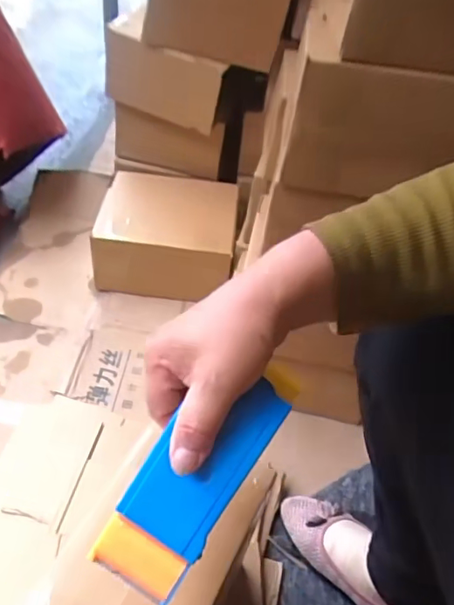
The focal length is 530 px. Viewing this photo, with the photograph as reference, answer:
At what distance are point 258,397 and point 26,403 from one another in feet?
2.083

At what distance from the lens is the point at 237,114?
1362 mm

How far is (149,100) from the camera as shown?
1.208 metres

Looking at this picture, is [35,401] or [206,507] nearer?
[206,507]

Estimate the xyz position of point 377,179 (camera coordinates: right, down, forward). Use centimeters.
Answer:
(17.2, -13.9, 65.2)

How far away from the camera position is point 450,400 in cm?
48.4

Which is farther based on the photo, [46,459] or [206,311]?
[46,459]

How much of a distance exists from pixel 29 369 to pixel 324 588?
23.44 inches

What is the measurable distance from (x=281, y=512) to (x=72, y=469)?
30.7 centimetres

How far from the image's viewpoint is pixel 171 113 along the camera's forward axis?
1.224m

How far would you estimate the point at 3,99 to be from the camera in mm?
1273

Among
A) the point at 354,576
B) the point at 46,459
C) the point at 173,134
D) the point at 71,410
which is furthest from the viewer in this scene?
the point at 173,134

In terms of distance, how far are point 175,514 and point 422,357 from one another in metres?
0.270

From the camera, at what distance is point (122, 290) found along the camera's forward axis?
110.2cm

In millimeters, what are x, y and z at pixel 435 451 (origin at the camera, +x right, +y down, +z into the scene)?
(196, 142, 503)

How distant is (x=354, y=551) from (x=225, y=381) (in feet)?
1.477

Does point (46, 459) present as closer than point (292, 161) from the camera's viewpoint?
No

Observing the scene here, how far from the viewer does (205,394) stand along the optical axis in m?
0.299

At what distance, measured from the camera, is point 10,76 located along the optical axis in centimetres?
123.2

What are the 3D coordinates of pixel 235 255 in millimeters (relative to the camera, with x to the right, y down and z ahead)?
(14, -88, 1051)

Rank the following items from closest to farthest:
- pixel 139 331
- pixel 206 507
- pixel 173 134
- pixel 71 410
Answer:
pixel 206 507 → pixel 71 410 → pixel 139 331 → pixel 173 134

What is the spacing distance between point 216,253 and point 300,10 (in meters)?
0.496

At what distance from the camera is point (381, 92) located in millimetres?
585
